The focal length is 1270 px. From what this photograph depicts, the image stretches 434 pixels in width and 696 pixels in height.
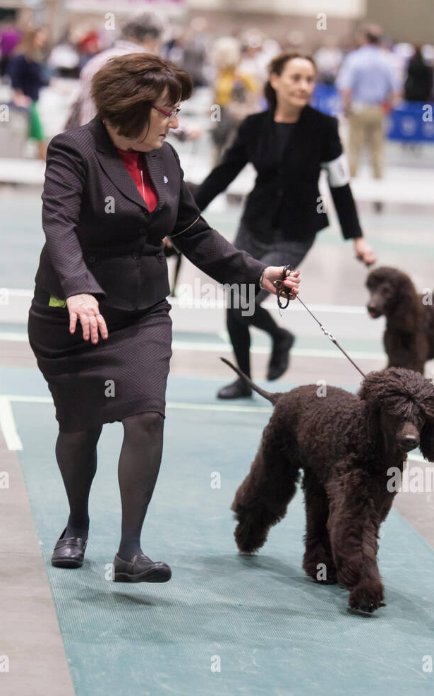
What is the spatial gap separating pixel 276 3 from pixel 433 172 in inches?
756

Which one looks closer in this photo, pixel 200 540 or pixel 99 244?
pixel 99 244

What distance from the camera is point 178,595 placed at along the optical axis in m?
3.98

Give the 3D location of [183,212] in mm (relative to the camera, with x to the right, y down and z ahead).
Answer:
(-105, -431, 4037)

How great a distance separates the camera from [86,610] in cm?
379

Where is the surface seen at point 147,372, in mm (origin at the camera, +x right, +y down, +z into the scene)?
(-207, 73, 3816)

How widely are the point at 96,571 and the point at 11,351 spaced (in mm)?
3471

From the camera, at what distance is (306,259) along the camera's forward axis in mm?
11685

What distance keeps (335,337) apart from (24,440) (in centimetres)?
312

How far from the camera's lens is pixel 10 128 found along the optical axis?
15565 millimetres

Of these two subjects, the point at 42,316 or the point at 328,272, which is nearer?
the point at 42,316

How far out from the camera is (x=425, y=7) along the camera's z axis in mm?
42317

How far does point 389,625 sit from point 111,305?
1278 mm

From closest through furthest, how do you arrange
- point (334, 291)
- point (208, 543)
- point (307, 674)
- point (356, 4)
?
point (307, 674) < point (208, 543) < point (334, 291) < point (356, 4)

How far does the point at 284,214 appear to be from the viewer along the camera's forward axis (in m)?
6.06

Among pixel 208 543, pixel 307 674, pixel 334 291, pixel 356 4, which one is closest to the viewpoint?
pixel 307 674

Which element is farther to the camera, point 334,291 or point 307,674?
point 334,291

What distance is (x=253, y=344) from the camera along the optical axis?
8.14m

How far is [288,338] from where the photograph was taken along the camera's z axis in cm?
691

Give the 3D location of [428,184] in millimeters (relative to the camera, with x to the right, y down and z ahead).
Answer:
(2668, -2066, 16083)

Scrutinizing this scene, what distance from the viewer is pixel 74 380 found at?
383 centimetres

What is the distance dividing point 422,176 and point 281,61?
12.3 meters

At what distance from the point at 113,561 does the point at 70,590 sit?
0.71ft
